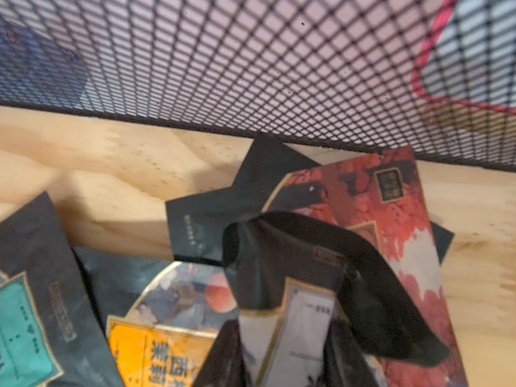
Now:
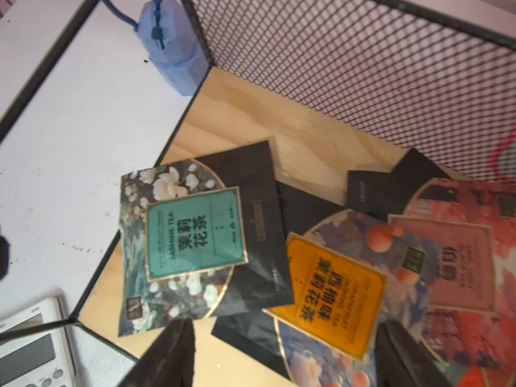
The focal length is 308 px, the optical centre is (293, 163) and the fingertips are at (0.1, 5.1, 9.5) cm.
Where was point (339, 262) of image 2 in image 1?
[178, 340]
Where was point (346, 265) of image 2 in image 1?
[188, 342]
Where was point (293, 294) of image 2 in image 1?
out of view
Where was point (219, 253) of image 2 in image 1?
[23, 372]
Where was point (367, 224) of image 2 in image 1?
[203, 276]
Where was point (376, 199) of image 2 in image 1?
[210, 234]
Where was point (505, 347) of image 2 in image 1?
[413, 377]
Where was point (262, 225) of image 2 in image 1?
[67, 318]
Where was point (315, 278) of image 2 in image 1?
[153, 371]
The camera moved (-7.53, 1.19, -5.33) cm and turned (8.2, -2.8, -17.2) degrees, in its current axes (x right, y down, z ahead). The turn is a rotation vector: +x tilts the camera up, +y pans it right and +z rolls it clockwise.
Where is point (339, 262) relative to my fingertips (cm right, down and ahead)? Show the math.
In image 1: (178, 340)
Lens distortion: small
With the camera's turn undone = (178, 340) rotated by (-8.2, 2.8, 17.2) degrees = (129, 354)
Shift in x = 129 − 339 = -210 px
Pixels from centre = 129 − 293 = -164 px
Depth = (focal length × move right − pixels from centre × move ahead) ÷ shift = (308 × (-7.53) − (-164) × (-5.33)) ÷ (-210) = (-2319.24 − 874.12) ÷ (-210) = -3193.36 ÷ (-210) = 15.2 cm
Right of the camera ≈ 2.3 cm
Down from the camera ≈ 4.5 cm
From the fingertips = (right, down, depth) − fingertips = (2.3, 4.5, 15.2) − (0.1, 5.1, 9.5) = (2.2, -0.6, 5.7) cm
Would the fingertips close on that exact spot? no
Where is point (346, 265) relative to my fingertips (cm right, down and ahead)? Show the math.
In image 1: (188, 342)
Lens distortion: small
With the camera's turn undone = (188, 342) rotated by (-8.2, 2.8, 17.2) degrees = (138, 360)
Shift in x = 138 − 346 = -208 px
Pixels from centre = 138 − 293 = -155 px
Depth = (focal length × move right − pixels from centre × move ahead) ÷ shift = (308 × (-7.53) − (-155) × (-5.33)) ÷ (-208) = (-2319.24 − 826.15) ÷ (-208) = -3145.39 ÷ (-208) = 15.1 cm
Right of the camera ≈ 2.6 cm
Down from the camera ≈ 4.7 cm
From the fingertips = (right, down, depth) − fingertips = (2.6, 4.7, 15.1) − (0.1, 5.1, 9.5) = (2.5, -0.4, 5.6) cm
Would the fingertips close on that exact spot? no
